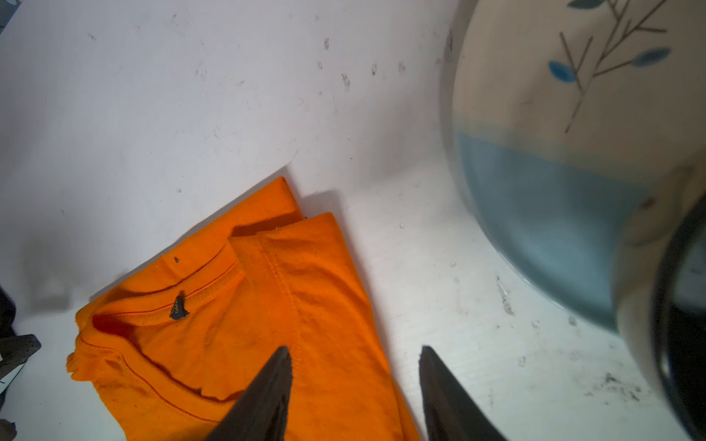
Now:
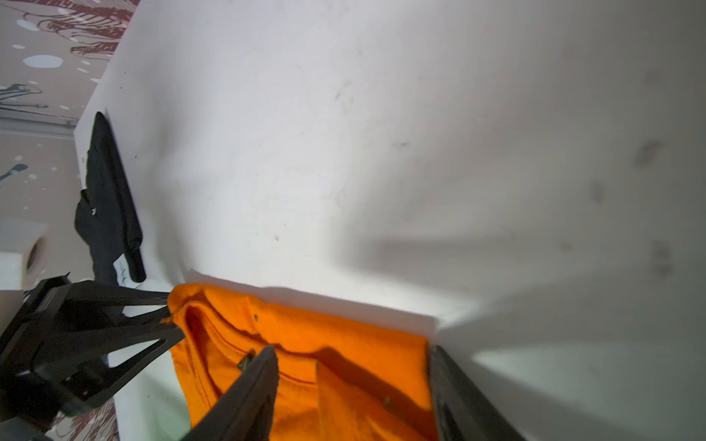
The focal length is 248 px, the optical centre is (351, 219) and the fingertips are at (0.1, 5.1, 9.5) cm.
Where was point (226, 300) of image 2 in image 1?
[144, 273]
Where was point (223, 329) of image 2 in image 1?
[147, 302]
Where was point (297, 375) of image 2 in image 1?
[220, 270]
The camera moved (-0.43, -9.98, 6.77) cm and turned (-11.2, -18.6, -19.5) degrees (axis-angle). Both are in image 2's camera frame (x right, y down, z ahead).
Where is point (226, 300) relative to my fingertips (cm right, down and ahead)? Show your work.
Match in image 1: (144, 273)
Lens distortion: small
With the camera's turn undone = (144, 273) rotated by (11.2, 18.6, 19.5) degrees = (256, 172)
Parallax in y = 172 - 300 = -128 px
Pixels from centre = 172 - 219 = -47 px
Depth = (focal length · move down - pixels from centre · move ahead) / parallax = (248 · (-9.98) - (-47) · 6.77) / (-128) = (-2475.04 - (-318.19)) / (-128) = -2156.85 / (-128) = 16.9 cm
Right of the camera ≈ -8.6 cm
Down from the camera ≈ 5.2 cm
From the fingertips = (right, down, depth) - fingertips = (-8.6, 5.2, 16.9) - (0.1, 5.1, 9.5) = (-8.7, 0.1, 7.4) cm
Between the fingers? no
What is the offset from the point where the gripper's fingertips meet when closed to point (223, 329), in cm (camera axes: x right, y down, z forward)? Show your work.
Match in image 1: (147, 302)
Lens distortion: small
With the camera's turn undone = (147, 302) rotated by (11.2, 18.6, 19.5) degrees = (253, 196)
Parallax in y = 196 - 329 = -133 px
Pixels from centre = 196 - 219 = -23 px
Depth = (focal length · move down - pixels from centre · move ahead) / parallax = (248 · (-9.98) - (-23) · 6.77) / (-133) = (-2475.04 - (-155.71)) / (-133) = -2319.33 / (-133) = 17.4 cm
Right of the camera ≈ -9.0 cm
Down from the camera ≈ 7.3 cm
From the fingertips = (right, down, depth) - fingertips = (-9.0, 7.3, 17.4) - (0.1, 5.1, 9.5) = (-9.1, 2.2, 7.9) cm
Between the fingers? no
